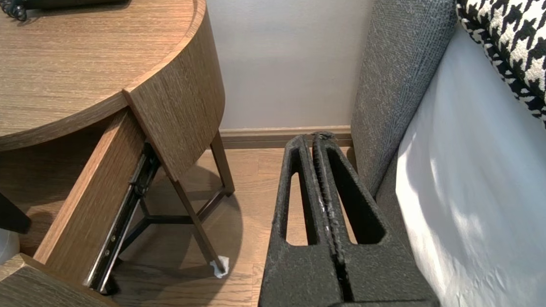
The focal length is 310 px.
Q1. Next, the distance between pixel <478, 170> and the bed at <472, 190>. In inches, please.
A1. Approximately 1.0 in

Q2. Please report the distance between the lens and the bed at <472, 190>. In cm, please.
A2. Approximately 34.2 cm

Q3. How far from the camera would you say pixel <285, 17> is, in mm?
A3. Approximately 643 mm

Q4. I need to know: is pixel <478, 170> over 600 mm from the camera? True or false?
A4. False

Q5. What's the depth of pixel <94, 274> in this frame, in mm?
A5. Approximately 281 mm

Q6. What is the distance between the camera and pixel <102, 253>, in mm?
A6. Approximately 294 mm

